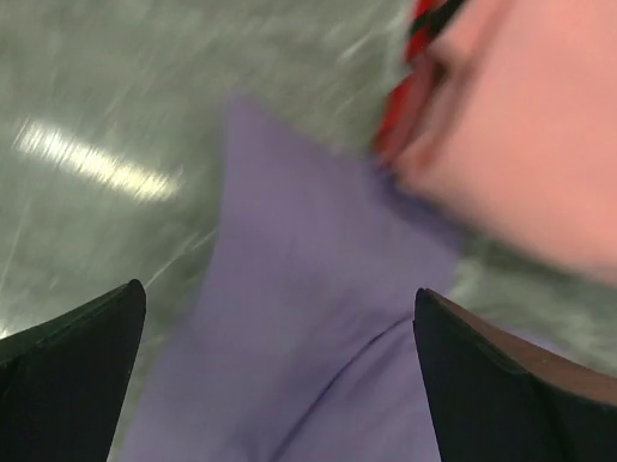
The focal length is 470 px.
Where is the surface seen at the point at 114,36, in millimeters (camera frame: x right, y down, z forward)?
(-110, -110, 263)

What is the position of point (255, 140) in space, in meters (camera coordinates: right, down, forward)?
(-0.033, -0.056, 0.290)

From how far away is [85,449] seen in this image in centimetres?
10.7

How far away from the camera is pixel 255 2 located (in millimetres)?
287

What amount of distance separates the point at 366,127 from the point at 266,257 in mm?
108

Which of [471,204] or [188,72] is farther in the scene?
[188,72]

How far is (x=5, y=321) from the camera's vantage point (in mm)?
251

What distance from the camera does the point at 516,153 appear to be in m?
0.221

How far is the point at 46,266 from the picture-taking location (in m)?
0.256

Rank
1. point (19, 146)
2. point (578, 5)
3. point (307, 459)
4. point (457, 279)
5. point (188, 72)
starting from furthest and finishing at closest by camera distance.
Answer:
1. point (457, 279)
2. point (307, 459)
3. point (188, 72)
4. point (19, 146)
5. point (578, 5)

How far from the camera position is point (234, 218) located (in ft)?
0.943

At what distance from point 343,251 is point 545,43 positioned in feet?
0.526

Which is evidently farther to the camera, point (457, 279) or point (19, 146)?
point (457, 279)

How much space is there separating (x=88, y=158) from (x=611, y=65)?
27.7 centimetres

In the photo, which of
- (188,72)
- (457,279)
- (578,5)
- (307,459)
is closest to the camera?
(578,5)

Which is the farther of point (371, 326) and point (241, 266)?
point (371, 326)

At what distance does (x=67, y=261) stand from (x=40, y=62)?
0.110 metres

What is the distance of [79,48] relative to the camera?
0.258 m

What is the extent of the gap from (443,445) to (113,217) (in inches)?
8.55

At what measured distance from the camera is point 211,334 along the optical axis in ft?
0.936

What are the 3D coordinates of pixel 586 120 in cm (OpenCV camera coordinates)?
(13.5, -5.4, 23.0)

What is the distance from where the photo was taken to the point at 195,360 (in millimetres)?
283

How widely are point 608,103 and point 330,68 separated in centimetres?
15.6
